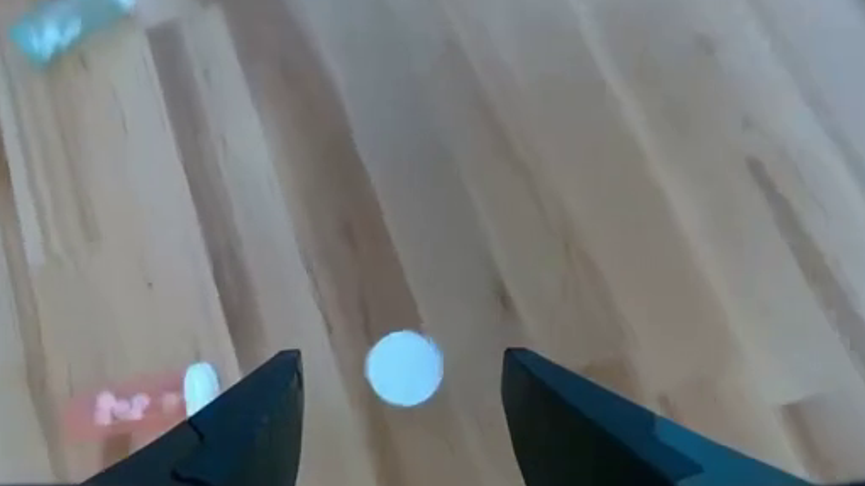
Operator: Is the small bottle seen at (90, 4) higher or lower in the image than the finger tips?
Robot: higher
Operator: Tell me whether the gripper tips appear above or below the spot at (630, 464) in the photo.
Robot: above
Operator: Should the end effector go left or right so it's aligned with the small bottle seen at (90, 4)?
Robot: left
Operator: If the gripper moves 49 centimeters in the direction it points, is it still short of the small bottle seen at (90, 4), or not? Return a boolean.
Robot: false
